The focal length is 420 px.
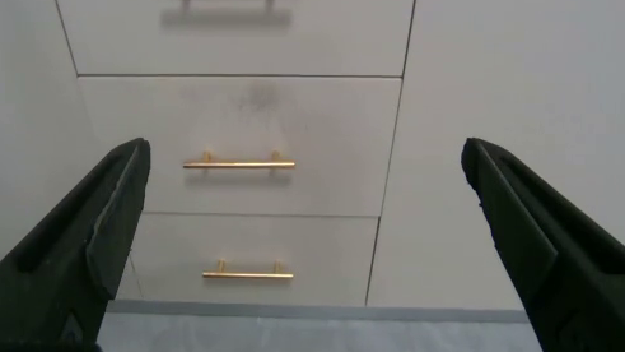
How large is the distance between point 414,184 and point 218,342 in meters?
0.463

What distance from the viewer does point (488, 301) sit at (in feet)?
2.620

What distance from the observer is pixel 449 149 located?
57.1 centimetres

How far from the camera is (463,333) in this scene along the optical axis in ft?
2.622

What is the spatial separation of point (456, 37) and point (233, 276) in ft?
1.590

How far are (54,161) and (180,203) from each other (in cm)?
18.4

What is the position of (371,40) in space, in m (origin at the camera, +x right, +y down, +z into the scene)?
(0.065, -0.154, 0.471)

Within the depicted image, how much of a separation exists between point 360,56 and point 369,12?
0.168ft

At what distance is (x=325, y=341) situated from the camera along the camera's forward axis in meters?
0.781

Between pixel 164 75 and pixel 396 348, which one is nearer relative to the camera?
pixel 164 75

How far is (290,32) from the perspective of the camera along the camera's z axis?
460 millimetres

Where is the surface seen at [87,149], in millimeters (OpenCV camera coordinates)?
(-309, -36, 543)

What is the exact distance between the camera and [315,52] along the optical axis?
476 mm

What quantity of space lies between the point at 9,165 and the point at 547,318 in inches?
26.27

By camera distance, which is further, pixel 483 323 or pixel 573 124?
pixel 483 323

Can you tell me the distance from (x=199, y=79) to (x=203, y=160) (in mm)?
120

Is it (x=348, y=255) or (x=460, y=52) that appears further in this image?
(x=348, y=255)

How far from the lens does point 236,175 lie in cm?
57.9

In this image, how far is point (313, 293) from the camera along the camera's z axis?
2.476 feet

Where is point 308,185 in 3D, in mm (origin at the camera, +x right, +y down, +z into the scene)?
(-7, 13, 595)

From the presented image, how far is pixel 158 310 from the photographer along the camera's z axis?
0.798 metres
